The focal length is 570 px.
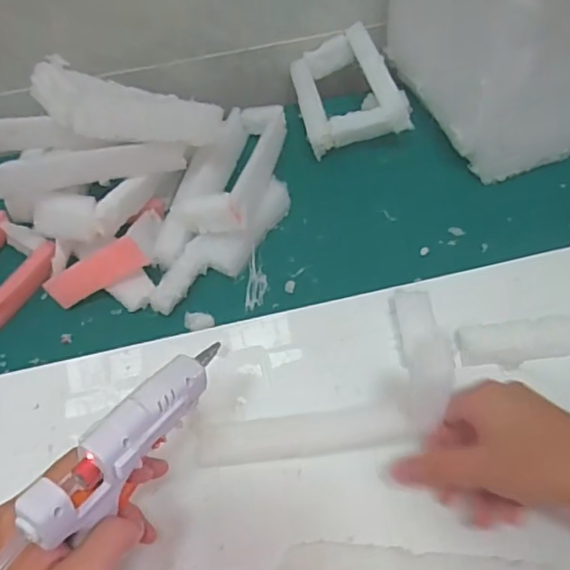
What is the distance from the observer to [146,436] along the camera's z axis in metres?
0.30

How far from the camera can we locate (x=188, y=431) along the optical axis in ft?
1.34

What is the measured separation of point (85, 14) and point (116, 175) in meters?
0.20

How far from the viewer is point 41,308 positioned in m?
0.50

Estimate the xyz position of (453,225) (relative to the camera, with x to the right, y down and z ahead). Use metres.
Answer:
(0.159, -0.056, 0.533)

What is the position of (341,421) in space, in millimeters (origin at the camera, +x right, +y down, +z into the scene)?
(42, 101, 419)

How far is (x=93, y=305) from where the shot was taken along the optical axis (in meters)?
0.49

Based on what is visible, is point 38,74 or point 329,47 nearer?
point 38,74

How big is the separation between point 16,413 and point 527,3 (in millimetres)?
490

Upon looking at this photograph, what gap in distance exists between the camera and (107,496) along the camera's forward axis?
0.29m

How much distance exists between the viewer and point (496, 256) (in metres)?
0.51

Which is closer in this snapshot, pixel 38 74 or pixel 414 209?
pixel 38 74

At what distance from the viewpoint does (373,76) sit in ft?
1.90

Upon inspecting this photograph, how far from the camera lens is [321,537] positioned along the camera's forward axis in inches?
14.58

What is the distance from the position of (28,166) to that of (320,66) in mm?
340

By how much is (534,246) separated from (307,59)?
0.32 metres

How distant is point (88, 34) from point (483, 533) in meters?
0.57

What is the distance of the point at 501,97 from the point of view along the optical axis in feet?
1.59

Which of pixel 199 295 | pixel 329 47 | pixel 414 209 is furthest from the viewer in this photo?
pixel 329 47

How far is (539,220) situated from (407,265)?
14.3cm

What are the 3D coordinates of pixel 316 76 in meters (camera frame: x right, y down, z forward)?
(0.036, -0.233, 0.642)

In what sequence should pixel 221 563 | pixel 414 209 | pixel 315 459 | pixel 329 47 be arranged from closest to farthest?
pixel 221 563 → pixel 315 459 → pixel 414 209 → pixel 329 47

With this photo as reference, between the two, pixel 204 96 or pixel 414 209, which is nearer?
pixel 414 209
